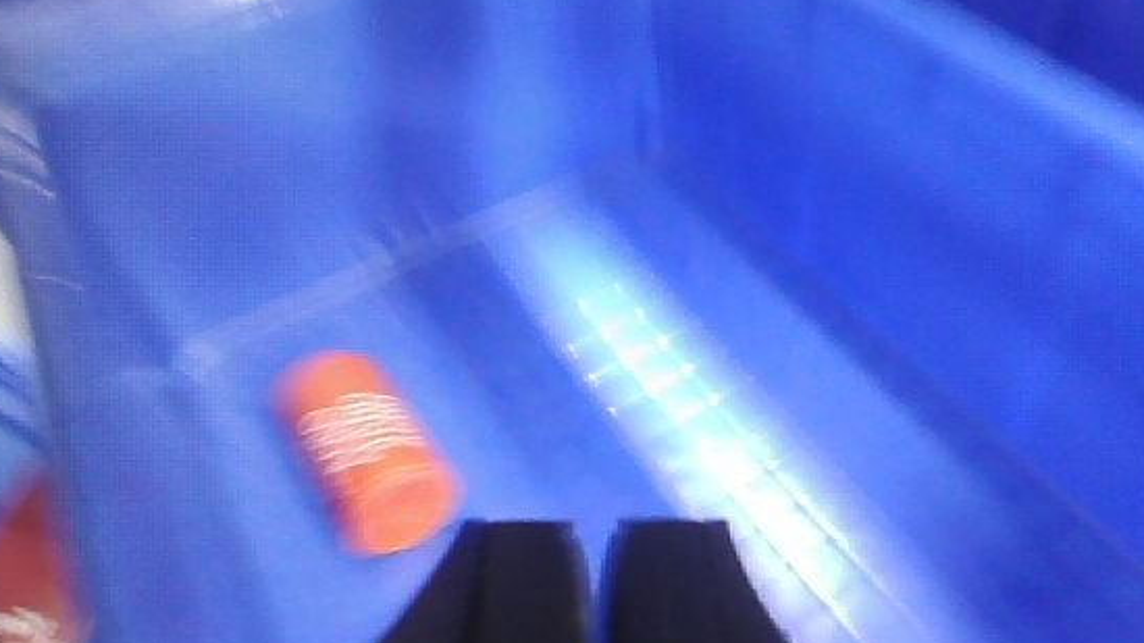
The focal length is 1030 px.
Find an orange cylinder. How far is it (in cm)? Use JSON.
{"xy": [362, 448], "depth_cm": 42.6}
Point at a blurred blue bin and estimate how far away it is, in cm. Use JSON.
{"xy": [934, 256], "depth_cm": 41.6}
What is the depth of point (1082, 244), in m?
0.345
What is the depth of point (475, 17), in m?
0.502
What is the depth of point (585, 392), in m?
0.482
